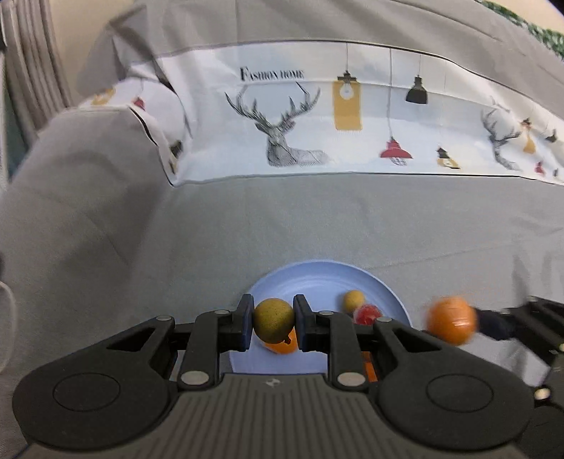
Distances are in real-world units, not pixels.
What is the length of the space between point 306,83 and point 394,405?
1.826 ft

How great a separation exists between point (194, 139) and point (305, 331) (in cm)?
50.3

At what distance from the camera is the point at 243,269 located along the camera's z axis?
13.22 inches

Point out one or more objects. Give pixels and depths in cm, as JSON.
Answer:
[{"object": "yellow-green fruit", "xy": [274, 320], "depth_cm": 12.3}]

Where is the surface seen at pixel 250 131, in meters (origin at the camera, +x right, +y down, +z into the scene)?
(-0.063, -0.202, 0.520)

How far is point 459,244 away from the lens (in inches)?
14.46

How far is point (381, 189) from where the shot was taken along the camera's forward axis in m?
0.452

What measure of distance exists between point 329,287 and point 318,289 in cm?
1.4

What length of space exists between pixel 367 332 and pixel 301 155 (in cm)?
46.4

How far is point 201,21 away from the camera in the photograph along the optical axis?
0.396m

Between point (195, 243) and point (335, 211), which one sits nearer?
point (195, 243)

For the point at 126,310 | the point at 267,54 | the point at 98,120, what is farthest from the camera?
the point at 267,54

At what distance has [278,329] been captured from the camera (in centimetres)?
12.2

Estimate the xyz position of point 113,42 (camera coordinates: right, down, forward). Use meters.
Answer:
(-0.375, -0.427, 0.398)

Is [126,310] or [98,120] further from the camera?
[98,120]

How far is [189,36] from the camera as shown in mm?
407

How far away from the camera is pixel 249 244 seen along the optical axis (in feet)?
1.202

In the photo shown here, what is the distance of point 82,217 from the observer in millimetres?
223
